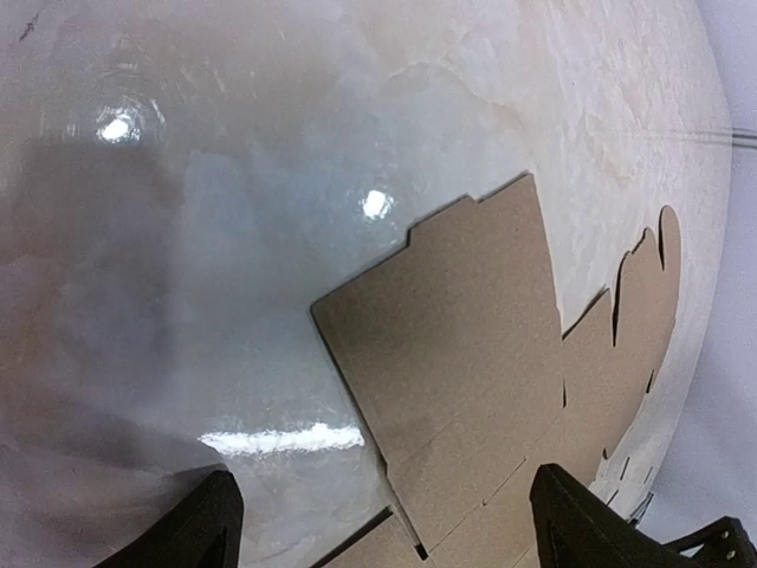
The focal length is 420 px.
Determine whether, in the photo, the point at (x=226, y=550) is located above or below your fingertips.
below
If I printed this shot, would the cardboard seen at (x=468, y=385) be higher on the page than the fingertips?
yes
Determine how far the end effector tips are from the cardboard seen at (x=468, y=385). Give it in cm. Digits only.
6.1
